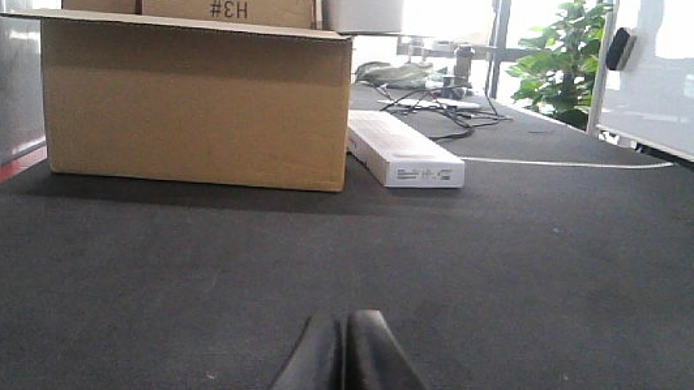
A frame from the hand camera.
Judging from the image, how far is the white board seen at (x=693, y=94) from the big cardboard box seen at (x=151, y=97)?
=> 115.6 cm.
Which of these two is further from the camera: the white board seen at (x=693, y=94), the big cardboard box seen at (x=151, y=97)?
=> The white board.
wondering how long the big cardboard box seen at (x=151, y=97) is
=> 44.0 cm.
